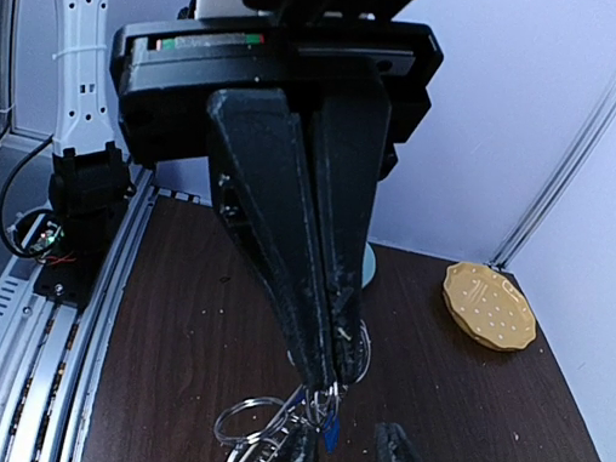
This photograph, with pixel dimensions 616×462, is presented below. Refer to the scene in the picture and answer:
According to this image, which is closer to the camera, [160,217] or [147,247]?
[147,247]

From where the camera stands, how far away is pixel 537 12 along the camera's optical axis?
1.667 ft

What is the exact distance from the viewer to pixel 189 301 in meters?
0.486

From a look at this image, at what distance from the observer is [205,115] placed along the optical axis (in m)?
0.105

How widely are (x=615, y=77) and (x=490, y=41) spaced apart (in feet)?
0.937

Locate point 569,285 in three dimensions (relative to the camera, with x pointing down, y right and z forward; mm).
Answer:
(104, 478, 647)

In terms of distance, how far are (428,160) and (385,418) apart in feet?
1.429

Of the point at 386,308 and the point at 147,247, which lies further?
the point at 386,308

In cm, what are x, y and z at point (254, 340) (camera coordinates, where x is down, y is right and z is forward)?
(12.9, -6.5, 47.6)

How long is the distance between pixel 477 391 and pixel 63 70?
63.8 centimetres

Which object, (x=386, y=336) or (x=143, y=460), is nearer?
(x=143, y=460)

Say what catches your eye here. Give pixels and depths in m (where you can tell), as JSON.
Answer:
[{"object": "blue tag", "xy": [331, 431]}, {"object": "yellow disc", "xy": [489, 307], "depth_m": 0.656}]

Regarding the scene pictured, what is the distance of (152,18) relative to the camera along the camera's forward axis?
0.511 meters

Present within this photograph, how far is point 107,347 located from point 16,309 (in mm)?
118

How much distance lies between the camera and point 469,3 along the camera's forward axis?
50.6 cm

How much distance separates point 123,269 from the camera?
48.2 centimetres

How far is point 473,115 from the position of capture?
631mm

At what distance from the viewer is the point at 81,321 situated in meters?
0.405
